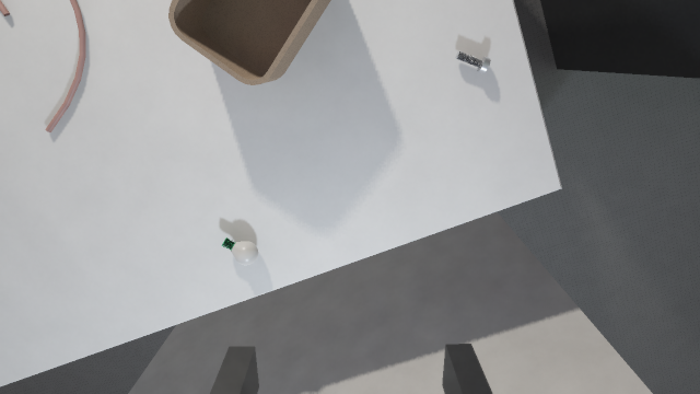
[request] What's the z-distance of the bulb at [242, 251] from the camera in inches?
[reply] 17.4 in
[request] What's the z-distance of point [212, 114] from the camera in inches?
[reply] 16.4 in
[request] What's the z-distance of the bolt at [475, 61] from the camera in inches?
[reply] 15.1 in
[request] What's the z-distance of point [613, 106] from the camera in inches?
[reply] 41.5 in
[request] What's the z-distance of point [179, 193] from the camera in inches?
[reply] 17.6 in
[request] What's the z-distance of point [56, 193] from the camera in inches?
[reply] 17.8 in
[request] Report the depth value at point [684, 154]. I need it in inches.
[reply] 42.9 in
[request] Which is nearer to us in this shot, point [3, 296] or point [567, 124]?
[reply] point [3, 296]
